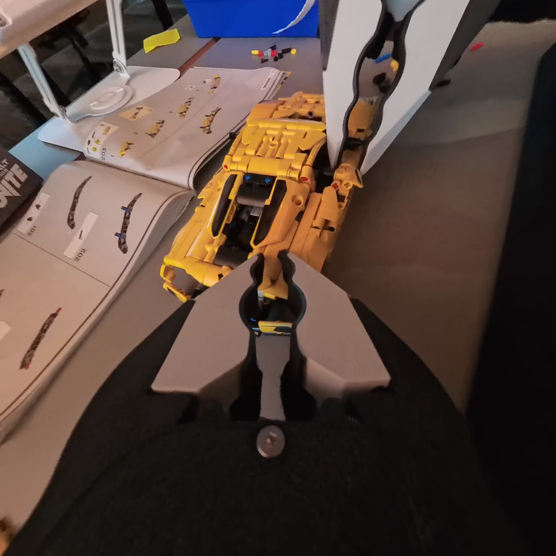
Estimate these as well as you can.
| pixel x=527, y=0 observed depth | 186 mm |
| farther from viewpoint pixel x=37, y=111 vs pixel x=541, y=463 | Pixel x=37, y=111 |
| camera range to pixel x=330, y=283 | 105 mm |
